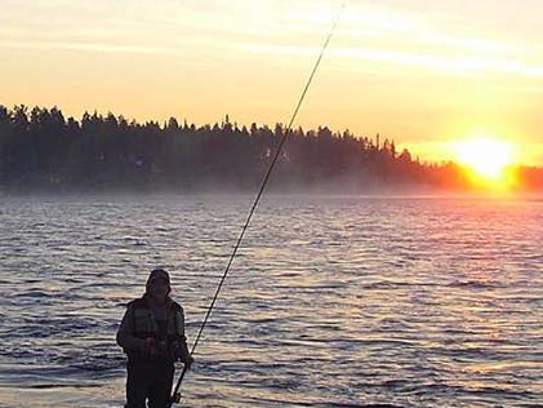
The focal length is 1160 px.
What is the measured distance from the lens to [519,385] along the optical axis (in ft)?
67.9

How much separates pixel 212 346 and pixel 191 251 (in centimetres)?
3485

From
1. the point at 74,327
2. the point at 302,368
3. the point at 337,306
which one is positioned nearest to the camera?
the point at 302,368

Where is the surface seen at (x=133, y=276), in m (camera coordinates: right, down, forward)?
(-5.10, 2.70, 42.55)

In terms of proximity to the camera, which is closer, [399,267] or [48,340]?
[48,340]

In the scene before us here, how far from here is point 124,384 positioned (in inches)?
777

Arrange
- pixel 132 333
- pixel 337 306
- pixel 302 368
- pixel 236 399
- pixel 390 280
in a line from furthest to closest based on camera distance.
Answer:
1. pixel 390 280
2. pixel 337 306
3. pixel 302 368
4. pixel 236 399
5. pixel 132 333

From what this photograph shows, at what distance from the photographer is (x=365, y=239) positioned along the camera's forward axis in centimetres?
7644

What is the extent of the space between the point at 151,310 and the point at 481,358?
1192 cm

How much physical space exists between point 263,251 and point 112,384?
136 ft

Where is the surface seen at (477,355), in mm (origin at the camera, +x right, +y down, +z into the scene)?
(4204, 3107, 24130)

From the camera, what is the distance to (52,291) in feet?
119

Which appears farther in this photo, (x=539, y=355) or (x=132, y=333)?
(x=539, y=355)

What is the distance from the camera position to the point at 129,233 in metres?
77.4

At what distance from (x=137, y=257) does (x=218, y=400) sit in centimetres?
3539

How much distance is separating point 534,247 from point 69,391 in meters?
54.5

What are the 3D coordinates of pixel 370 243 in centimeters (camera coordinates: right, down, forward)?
(602, 241, 7148)

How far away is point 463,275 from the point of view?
46106 millimetres

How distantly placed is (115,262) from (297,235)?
30.5 meters

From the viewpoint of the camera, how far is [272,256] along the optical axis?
56.6 metres

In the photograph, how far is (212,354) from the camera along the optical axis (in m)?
23.6

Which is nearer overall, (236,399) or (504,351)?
(236,399)

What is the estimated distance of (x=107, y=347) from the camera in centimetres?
2390
